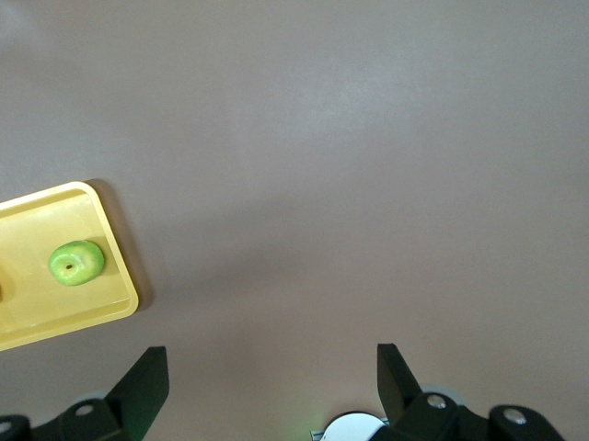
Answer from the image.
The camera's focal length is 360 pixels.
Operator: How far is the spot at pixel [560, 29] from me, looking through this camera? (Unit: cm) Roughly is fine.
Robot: 58 cm
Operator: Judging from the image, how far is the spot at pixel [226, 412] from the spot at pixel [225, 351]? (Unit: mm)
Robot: 145 mm
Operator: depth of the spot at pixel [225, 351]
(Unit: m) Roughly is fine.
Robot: 0.71 m
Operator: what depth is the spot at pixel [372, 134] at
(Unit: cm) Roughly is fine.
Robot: 62 cm
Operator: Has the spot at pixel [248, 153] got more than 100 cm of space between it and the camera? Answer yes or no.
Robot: No
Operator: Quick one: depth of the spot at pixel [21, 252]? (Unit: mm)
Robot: 668 mm
